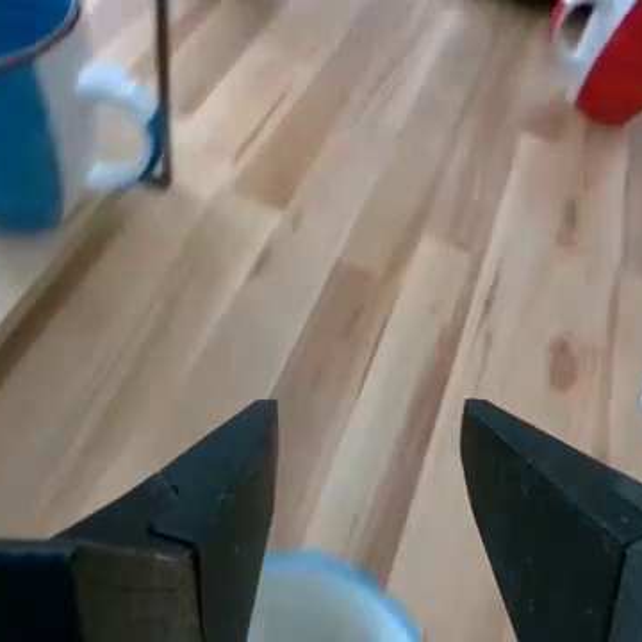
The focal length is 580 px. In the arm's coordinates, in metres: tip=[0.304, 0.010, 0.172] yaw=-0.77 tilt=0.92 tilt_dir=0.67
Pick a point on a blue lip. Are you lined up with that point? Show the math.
Blue lip: pixel (323, 567)
Going straight down, the gripper lands at: (281, 579)
Error right in the picture: about 0.002 m
Error up in the picture: about -0.012 m, after correcting for the viewing angle (in raw pixels, the point is above the landing spot)
Picture right, in the arm's axes = (cos(yaw), sin(yaw)) = (cos(-0.77), sin(-0.77)) = (0.718, -0.696)
Picture up, in the arm's axes = (-sin(yaw), cos(yaw)) = (0.696, 0.718)
Move = error right * picture right + error up * picture up = 0.002 * (0.718, -0.696) + (-0.012) * (0.696, 0.718) = (-0.007, -0.010) m
Goal = tip + move = (0.304, 0.010) + (-0.007, -0.010) = (0.297, 0.000) m
Length of the move = sqrt((-0.007)^2 + (-0.010)^2) = 0.012 m
Lined up (within 0.02 m)? 0.012 < 0.02, so yes
